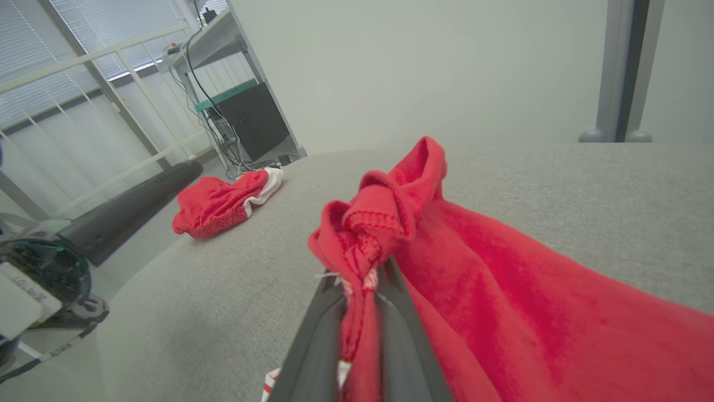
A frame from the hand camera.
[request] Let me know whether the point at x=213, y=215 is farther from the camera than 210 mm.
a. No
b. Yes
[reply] b. Yes
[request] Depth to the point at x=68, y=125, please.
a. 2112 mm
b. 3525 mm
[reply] a. 2112 mm
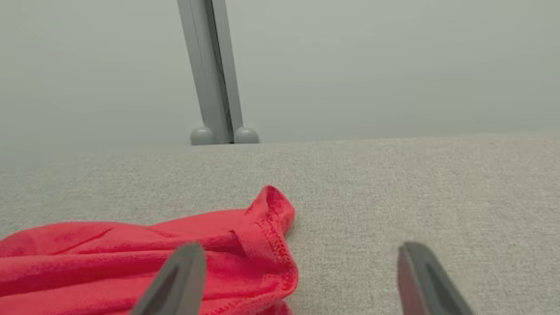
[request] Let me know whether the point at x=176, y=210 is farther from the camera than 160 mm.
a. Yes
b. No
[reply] a. Yes
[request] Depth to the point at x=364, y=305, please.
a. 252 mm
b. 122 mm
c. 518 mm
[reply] a. 252 mm
